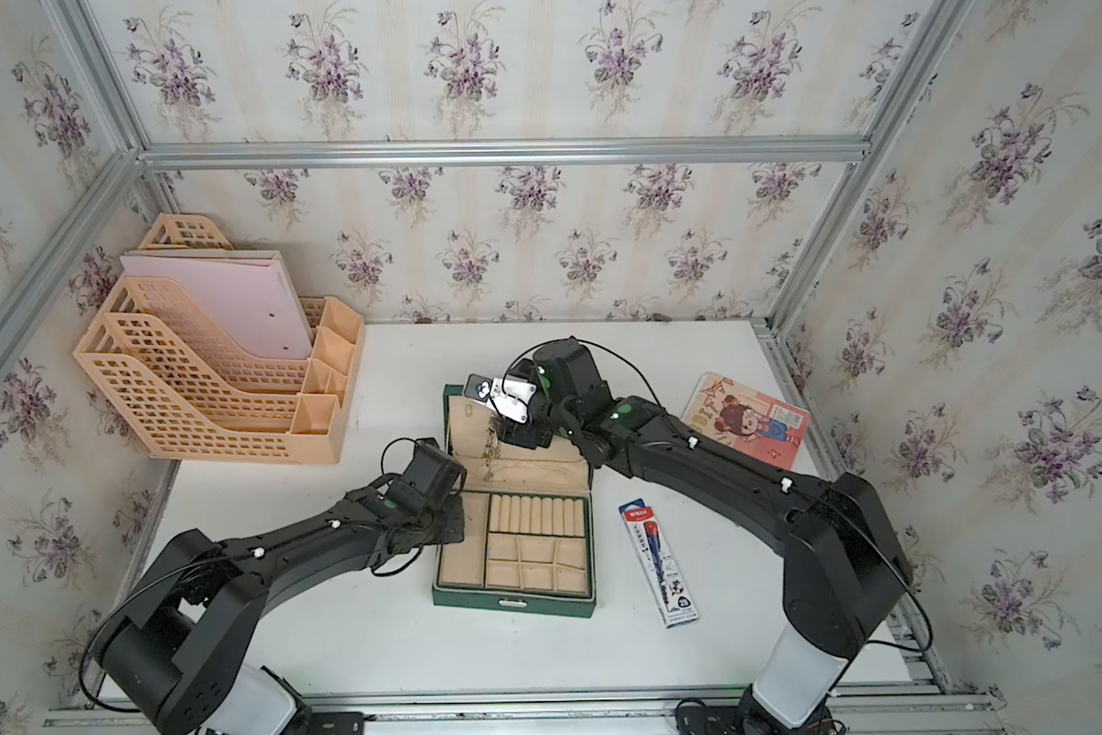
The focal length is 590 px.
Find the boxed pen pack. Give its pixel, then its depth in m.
(676, 606), 0.848 m
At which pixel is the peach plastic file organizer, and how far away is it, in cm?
(159, 362), 95.9 cm
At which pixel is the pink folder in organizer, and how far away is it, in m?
(258, 313), 0.970 m
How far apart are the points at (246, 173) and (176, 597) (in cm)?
77.5
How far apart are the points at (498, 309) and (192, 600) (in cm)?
88.2
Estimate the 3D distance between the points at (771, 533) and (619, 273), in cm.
77.5
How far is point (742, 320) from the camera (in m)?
1.276
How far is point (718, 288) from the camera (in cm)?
123.2
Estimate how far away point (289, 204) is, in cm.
106.9
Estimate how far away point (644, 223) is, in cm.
111.4
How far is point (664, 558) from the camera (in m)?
0.893
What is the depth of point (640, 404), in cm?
65.3
